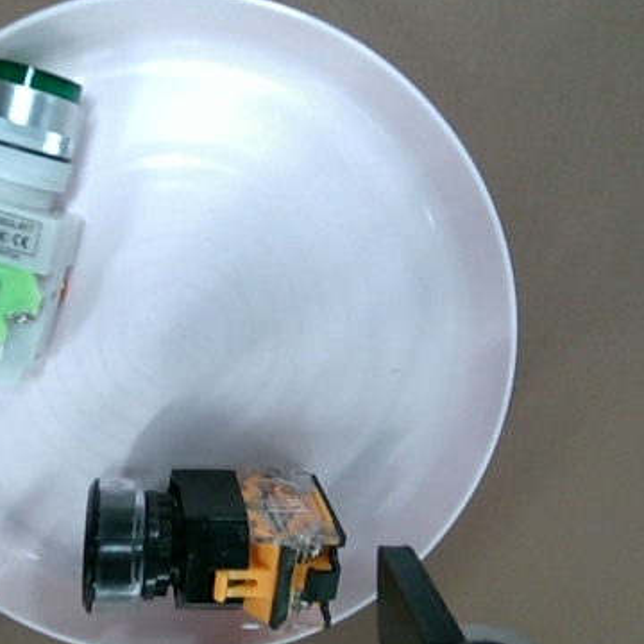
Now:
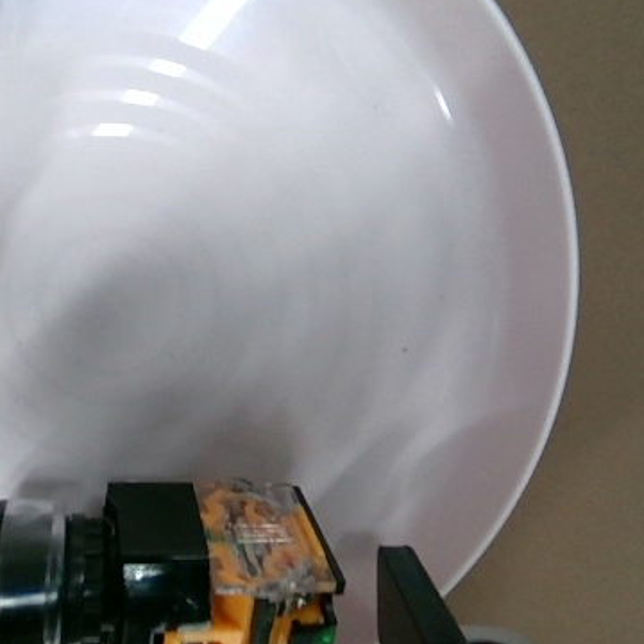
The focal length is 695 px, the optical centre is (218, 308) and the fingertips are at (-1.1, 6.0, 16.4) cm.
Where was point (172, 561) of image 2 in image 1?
[221, 521]
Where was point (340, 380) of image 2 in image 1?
[347, 393]
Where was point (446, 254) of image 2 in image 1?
[424, 302]
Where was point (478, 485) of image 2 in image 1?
[450, 473]
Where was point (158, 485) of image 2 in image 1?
[209, 471]
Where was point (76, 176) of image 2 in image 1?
[150, 243]
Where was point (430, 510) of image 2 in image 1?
[414, 493]
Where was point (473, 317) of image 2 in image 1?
[445, 347]
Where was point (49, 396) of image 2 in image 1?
[128, 405]
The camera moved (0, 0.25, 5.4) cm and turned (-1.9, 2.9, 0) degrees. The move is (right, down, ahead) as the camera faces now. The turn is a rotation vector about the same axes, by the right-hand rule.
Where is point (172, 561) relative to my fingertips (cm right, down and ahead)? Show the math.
Same point in image 1: (221, 521)
Lens distortion: small
Corrected for the turn = (221, 521) rotated by (1.9, -2.9, 0) degrees = (186, 496)
Parallax in y = 496 − 561 = -65 px
Pixels from centre = 496 − 308 = 188 px
Depth = (focal length × move down − pixels from centre × move ahead) / parallax = (695 × 0.25 − 188 × 5.4) / (-65) = (173.75 − 1015.2) / (-65) = -841.45 / (-65) = 12.9 cm
Right of the camera = (x − centre x) × depth / focal length = (172 − 218) × 12.9 / 695 = -0.9 cm
Down from the camera = (y − centre y) × depth / focal length = (561 − 308) × 12.9 / 695 = 4.7 cm
Offset = (right, down, depth) − fingertips = (-0.9, 4.7, 12.9) − (-1.1, 6.0, 16.4) = (0.2, -1.3, -3.5) cm
If I closed now, would that point be between the fingertips? maybe
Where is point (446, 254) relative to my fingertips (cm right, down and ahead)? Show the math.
Same point in image 1: (424, 302)
Lens distortion: small
Corrected for the turn = (424, 302) rotated by (1.9, -2.9, 0) degrees = (386, 279)
Parallax in x = 386 − 446 = -60 px
Pixels from centre = 386 − 218 = 168 px
Depth = (focal length × move right − pixels from centre × move ahead) / parallax = (695 × 0 − 168 × 5.4) / (-60) = (0 − 907.2) / (-60) = -907.2 / (-60) = 15.1 cm
Right of the camera = (x − centre x) × depth / focal length = (446 − 218) × 15.1 / 695 = 5.0 cm
Down from the camera = (y − centre y) × depth / focal length = (254 − 308) × 15.1 / 695 = -1.2 cm
Offset = (right, down, depth) − fingertips = (5.0, -1.2, 15.1) − (-1.1, 6.0, 16.4) = (6.1, -7.2, -1.3) cm
If I closed now, would that point be between the fingertips? no
